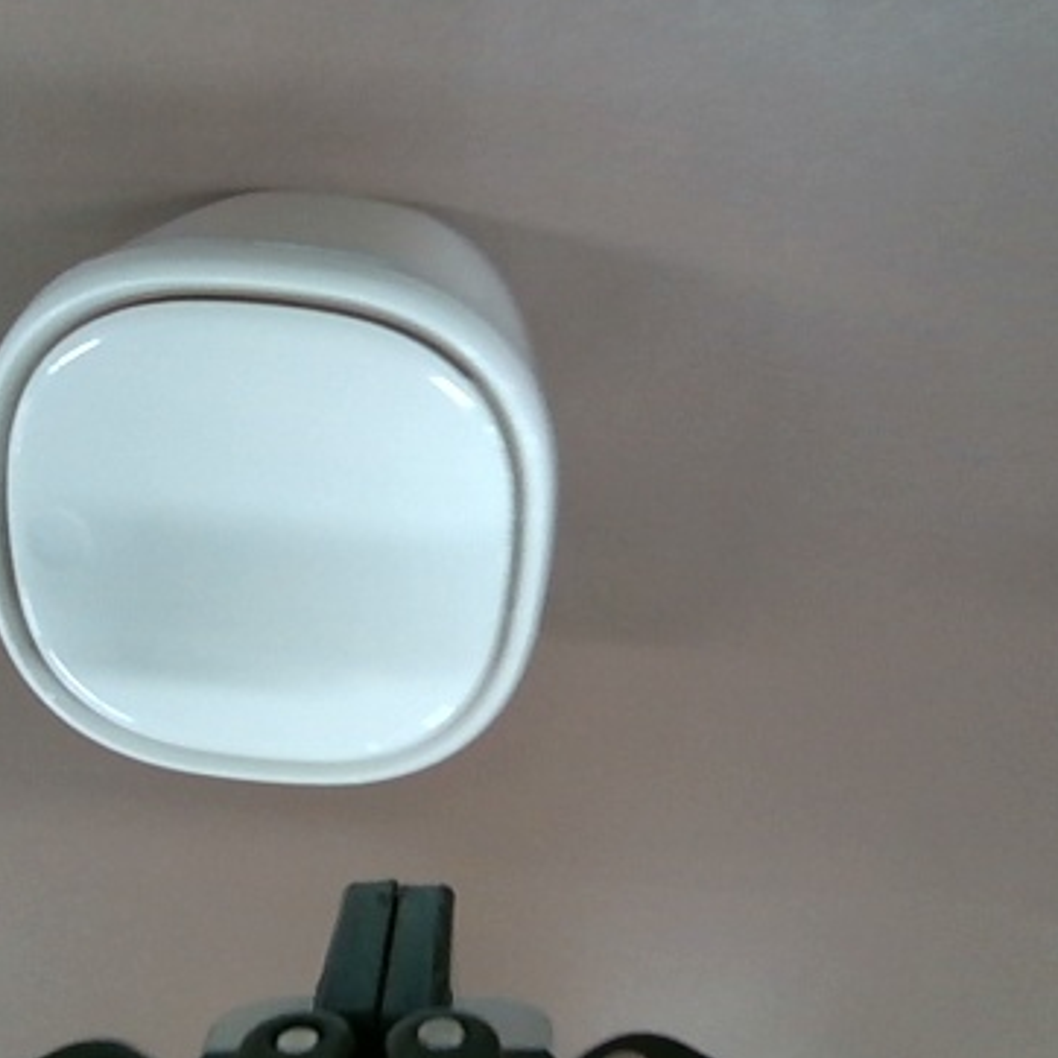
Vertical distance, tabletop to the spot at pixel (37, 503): 13.7 cm
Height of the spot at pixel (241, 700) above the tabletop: 13.8 cm
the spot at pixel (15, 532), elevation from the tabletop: 13.7 cm
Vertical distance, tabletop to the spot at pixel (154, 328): 13.7 cm
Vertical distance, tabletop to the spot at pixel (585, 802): 0.0 cm
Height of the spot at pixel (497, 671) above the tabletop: 13.2 cm
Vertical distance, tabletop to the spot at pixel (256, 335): 13.8 cm
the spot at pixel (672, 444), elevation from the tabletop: 0.0 cm
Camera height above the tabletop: 36.5 cm
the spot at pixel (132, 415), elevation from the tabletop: 13.7 cm
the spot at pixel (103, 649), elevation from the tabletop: 13.7 cm
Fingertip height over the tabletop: 24.7 cm
